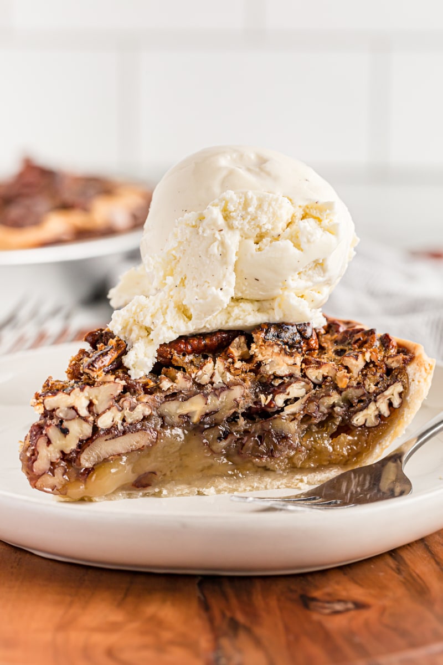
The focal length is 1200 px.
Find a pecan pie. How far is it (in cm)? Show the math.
Position in the image: (223, 412)
Opposite edges: (24, 442), (429, 379)
Size in pixels = sqrt((429 - 24)^2 + (442 - 379)^2) = 410 px
Actual size ≈ 11.6 cm
Depth = focal length * actual size / size in pixels = 1200 * 11.6 / 410 = 34.0 cm
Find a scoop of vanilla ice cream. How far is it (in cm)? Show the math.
Position in the image: (232, 250)
Opposite edges: (110, 323), (333, 190)
Size in pixels = sqrt((333 - 110)^2 + (323 - 190)^2) = 260 px
Actual size ≈ 7.4 cm
Depth = focal length * actual size / size in pixels = 1200 * 7.4 / 260 = 34.2 cm
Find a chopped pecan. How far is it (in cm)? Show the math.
Position in the image: (195, 346)
Opposite edges: (156, 356), (239, 333)
Size in pixels = sqrt((239 - 156)^2 + (356 - 333)^2) = 86 px
Actual size ≈ 2.4 cm
Depth = focal length * actual size / size in pixels = 1200 * 2.4 / 86 = 33.5 cm
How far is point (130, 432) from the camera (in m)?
0.331
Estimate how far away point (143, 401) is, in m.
0.329
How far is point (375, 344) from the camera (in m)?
0.351
